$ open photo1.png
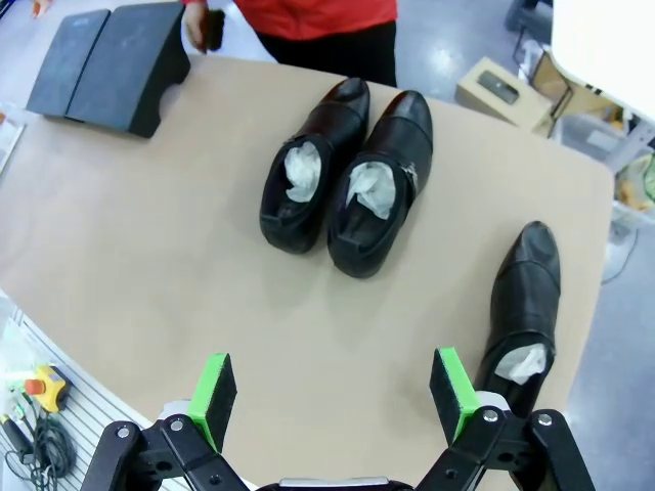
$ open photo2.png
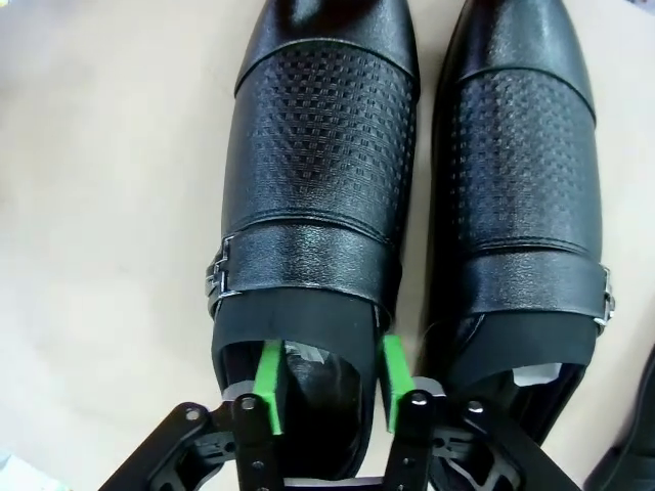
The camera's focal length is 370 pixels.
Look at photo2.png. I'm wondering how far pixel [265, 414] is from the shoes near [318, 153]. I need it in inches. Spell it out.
Three inches

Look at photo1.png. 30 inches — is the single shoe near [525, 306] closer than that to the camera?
Yep

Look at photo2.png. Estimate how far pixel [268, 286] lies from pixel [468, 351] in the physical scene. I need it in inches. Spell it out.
Three inches

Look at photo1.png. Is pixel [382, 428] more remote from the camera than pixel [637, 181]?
Nope

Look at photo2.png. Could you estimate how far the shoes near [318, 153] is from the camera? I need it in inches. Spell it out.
Five inches

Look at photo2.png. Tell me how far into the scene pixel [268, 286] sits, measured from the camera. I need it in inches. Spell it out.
Five inches

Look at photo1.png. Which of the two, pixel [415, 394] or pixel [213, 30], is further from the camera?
Pixel [213, 30]

